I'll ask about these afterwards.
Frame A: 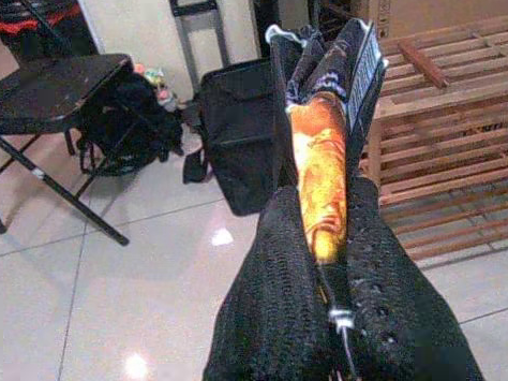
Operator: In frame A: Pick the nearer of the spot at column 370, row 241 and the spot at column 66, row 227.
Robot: The spot at column 370, row 241
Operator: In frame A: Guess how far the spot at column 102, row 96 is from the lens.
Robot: Roughly 1.099 m
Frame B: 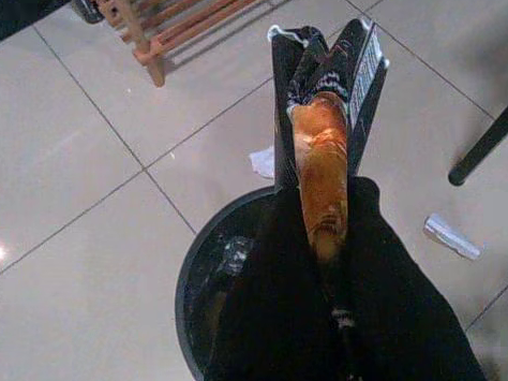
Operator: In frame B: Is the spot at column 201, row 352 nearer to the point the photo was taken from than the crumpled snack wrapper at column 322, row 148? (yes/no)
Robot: No
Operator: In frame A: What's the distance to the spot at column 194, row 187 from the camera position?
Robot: Roughly 1.299 m
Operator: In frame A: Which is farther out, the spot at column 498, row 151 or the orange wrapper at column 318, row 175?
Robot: The spot at column 498, row 151
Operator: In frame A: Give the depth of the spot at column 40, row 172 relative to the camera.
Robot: Roughly 1.072 m
